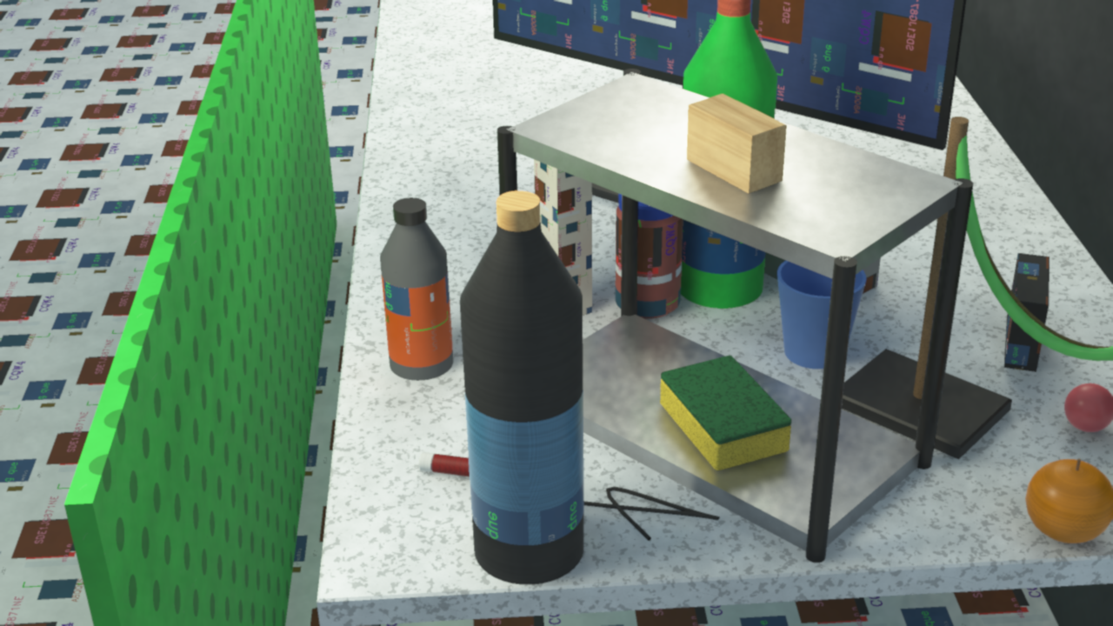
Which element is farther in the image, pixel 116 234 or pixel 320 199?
pixel 116 234

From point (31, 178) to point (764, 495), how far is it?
234.0cm

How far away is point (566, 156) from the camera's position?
1181 mm

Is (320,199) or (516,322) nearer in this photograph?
(516,322)

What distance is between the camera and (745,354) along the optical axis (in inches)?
55.66

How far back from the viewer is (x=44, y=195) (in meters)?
3.054

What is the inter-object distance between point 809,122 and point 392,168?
52.6 cm

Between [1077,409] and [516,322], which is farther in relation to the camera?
[1077,409]

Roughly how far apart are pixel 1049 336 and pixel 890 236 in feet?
0.752

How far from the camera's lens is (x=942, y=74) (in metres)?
1.467

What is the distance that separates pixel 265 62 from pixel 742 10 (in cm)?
89.3

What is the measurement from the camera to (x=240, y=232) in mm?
1758

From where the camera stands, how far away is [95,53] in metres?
3.712

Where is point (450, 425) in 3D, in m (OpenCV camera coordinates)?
(-0.094, 0.101, 1.323)

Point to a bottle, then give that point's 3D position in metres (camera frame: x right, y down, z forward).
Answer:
[524, 402], at (-0.023, 0.063, 1.054)

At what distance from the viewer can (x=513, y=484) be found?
1.094m

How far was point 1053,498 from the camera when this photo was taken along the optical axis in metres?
1.148

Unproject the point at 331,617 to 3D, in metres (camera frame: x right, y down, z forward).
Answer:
(-0.174, 0.235, 1.144)
